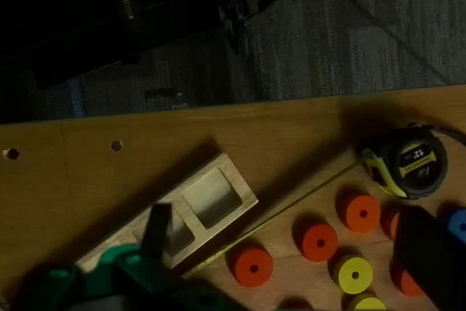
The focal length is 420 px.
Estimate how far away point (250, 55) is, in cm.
127.2
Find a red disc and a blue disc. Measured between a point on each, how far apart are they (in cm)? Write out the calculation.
Red disc: at (318, 243), depth ≈ 38.6 cm
Blue disc: at (463, 223), depth ≈ 40.9 cm
Offset in the image plane ≈ 14.8 cm
Depth offset = 40.9 − 38.6 = 2.3 cm
Total distance = √(offset in the image plane² + depth offset²) = √(14.8² + 2.3²) = 15.0 cm
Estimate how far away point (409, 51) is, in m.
1.370
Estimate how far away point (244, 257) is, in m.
0.370
